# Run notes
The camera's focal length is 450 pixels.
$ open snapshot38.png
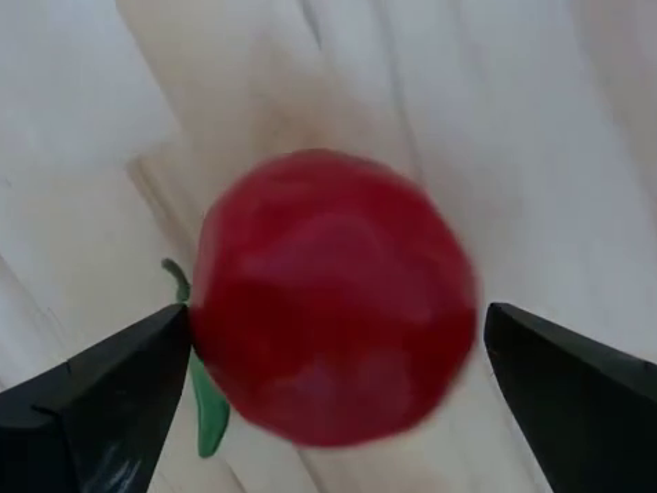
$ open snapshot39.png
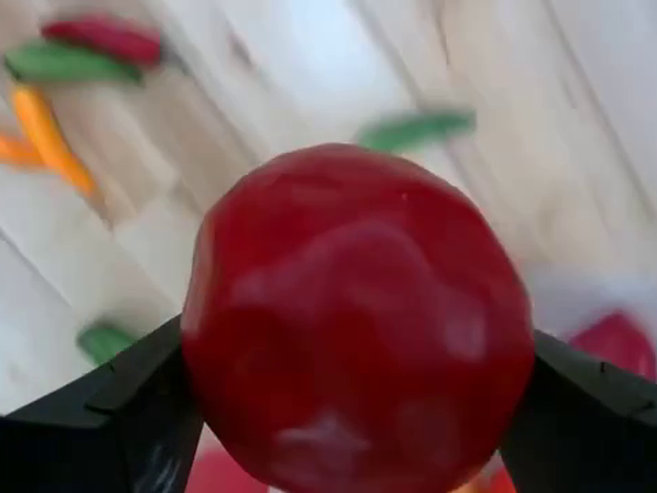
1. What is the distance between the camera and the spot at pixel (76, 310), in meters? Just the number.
0.219
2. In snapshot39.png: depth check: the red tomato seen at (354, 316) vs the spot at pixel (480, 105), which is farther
spot at pixel (480, 105)
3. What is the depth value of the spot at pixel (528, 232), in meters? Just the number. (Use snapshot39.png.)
0.233
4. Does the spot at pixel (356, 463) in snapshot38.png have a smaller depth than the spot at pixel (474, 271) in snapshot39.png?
No.
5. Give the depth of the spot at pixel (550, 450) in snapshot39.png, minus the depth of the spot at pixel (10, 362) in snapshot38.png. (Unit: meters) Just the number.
-0.061
